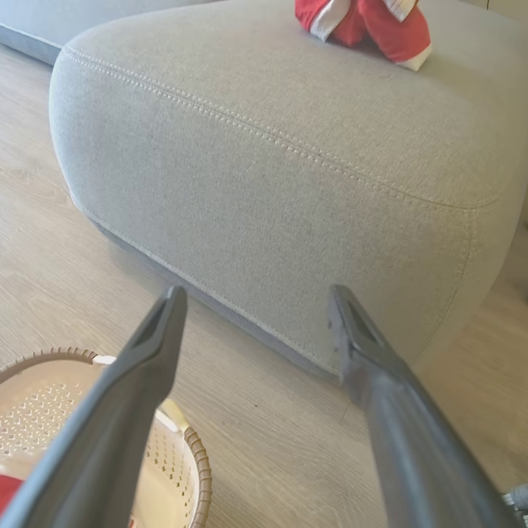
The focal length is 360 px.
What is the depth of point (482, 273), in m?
0.32
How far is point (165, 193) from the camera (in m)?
0.40
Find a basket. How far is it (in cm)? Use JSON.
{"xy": [4, 419], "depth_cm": 33.9}
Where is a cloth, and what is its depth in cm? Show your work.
Position in the image: (346, 20)
Endpoints: (314, 35), (429, 35)
Size in pixels = 429 − 314 = 115 px
Actual size ≈ 12.3 cm
Distance = focal length × actual size / size in pixels = 360 × 12.3 / 115 = 38.5 cm
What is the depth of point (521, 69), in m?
0.52
